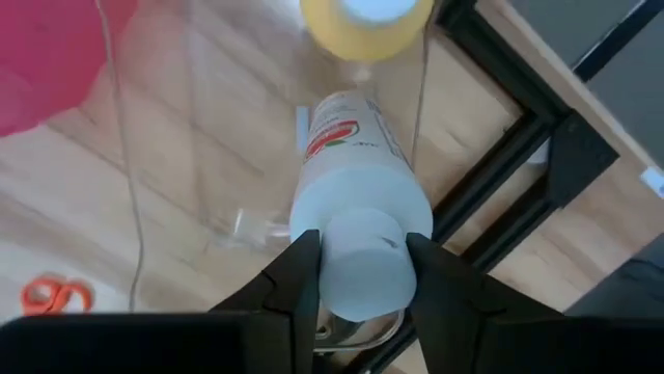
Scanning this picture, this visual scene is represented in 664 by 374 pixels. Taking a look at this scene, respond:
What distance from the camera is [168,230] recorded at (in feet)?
1.003

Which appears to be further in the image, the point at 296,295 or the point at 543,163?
the point at 543,163

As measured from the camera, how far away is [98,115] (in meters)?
0.268

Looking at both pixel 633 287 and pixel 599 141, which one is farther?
pixel 633 287

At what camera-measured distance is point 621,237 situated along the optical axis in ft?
1.090

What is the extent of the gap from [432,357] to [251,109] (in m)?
0.236

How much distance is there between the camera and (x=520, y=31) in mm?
258

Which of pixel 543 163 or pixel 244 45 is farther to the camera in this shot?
pixel 543 163

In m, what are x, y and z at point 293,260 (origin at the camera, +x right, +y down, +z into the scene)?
(-0.010, 0.017, 0.081)

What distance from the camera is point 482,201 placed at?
0.949 ft

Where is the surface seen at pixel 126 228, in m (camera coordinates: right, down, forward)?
(-0.188, 0.035, 0.303)

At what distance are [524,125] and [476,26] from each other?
91 millimetres

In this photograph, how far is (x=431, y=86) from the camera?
27.3 cm

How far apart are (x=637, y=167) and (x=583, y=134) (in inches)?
3.50

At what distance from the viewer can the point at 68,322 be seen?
0.034 meters

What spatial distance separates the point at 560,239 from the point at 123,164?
1.347 ft

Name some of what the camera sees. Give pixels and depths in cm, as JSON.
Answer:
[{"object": "white paint bottle", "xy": [358, 193], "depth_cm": 10.9}]

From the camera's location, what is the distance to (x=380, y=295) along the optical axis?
3.58 inches
